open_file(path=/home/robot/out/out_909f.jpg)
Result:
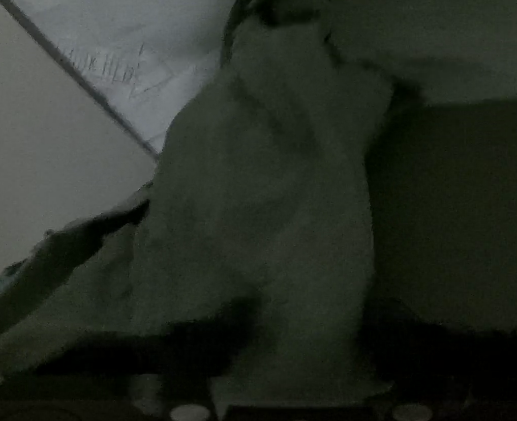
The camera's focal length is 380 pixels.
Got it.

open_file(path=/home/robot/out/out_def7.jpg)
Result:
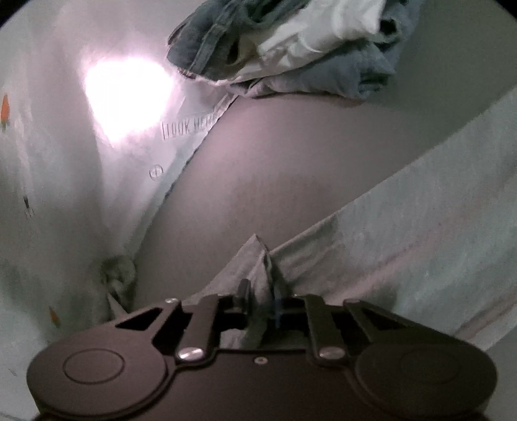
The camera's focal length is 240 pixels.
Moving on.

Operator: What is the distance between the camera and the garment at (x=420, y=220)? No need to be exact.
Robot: Roughly 11 cm from the viewpoint.
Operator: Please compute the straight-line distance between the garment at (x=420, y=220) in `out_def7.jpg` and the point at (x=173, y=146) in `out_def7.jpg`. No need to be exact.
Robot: They're about 45 cm apart.
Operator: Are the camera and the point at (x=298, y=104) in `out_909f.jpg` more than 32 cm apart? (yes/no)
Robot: no
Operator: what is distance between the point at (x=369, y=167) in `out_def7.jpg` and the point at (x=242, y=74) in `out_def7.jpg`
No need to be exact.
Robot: Approximately 16 cm.
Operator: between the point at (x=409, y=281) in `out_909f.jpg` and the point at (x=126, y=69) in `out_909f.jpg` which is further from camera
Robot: The point at (x=126, y=69) in `out_909f.jpg`, by depth.
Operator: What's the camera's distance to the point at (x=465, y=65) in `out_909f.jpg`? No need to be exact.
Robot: The camera is 21 cm from the point at (x=465, y=65) in `out_909f.jpg`.
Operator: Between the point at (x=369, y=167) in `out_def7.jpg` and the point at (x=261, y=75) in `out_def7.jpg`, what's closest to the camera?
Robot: The point at (x=369, y=167) in `out_def7.jpg` is closest.
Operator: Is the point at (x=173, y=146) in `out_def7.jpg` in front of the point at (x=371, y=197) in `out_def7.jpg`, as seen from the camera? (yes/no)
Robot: no
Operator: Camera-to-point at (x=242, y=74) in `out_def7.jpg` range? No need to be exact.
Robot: Somewhere near 21 cm.
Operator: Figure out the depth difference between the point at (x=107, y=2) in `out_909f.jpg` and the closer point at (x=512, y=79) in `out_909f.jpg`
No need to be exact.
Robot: About 10 cm.
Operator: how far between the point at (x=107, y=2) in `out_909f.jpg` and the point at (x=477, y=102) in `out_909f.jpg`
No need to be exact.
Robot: Around 32 cm, point to point.
